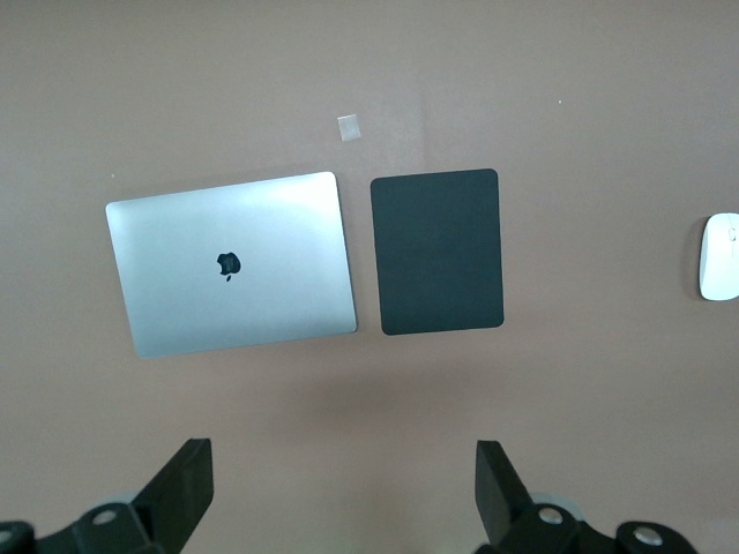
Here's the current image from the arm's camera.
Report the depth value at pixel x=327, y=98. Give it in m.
It's roughly 0.559 m from the lens.

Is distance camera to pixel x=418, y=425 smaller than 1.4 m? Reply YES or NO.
YES

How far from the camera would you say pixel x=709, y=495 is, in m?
Maybe 0.625 m.

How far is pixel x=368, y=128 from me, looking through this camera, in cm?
It's about 56.3 cm away.

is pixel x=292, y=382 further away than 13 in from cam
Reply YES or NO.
YES

